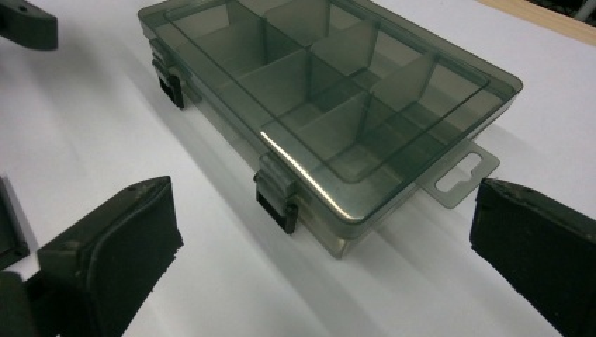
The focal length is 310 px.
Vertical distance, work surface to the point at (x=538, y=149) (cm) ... 0
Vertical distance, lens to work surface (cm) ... 15
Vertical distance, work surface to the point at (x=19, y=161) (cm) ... 0
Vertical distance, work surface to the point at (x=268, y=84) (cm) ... 3
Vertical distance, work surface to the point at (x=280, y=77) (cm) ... 3
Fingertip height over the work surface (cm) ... 5
